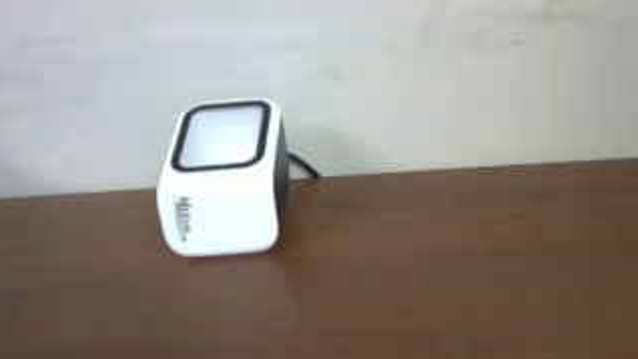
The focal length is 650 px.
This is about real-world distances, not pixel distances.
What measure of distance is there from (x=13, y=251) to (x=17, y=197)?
13.9 cm

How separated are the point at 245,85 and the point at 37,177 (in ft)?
0.794

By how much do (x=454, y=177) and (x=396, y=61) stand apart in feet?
0.389

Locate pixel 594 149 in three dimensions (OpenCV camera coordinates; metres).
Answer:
(0.264, -0.030, 0.599)

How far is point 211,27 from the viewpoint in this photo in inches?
23.94

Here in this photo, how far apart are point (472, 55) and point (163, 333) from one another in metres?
0.351

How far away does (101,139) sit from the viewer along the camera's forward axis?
2.195 feet

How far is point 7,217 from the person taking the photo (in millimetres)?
659

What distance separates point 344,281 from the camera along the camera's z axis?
46.3 cm

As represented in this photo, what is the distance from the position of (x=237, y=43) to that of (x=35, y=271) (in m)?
0.256

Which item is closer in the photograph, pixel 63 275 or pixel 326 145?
pixel 63 275

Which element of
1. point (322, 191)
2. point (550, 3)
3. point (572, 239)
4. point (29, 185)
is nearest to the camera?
point (572, 239)

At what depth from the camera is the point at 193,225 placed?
51.3cm

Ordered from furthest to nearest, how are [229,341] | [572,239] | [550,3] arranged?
[550,3] → [572,239] → [229,341]

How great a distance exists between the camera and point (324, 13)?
1.928 ft

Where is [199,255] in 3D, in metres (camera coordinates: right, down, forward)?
(-0.092, 0.061, 0.529)

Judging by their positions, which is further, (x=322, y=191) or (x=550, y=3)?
(x=322, y=191)

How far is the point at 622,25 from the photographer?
0.551 metres

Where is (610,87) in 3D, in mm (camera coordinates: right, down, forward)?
(266, -85, 573)

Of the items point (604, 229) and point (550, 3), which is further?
point (550, 3)

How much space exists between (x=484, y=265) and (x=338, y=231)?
0.435 ft

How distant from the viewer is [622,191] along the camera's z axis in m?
0.532

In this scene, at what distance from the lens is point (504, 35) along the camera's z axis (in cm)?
57.1
